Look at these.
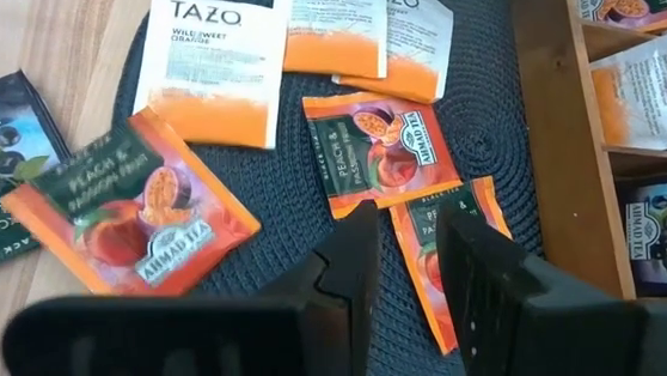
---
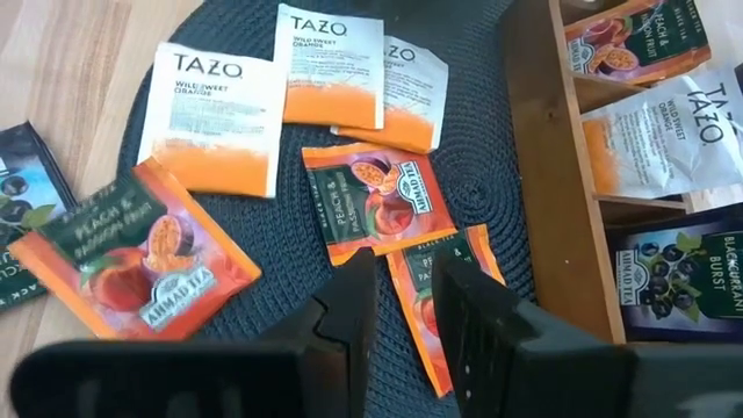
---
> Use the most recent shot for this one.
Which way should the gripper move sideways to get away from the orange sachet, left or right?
right
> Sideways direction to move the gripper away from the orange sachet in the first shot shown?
right
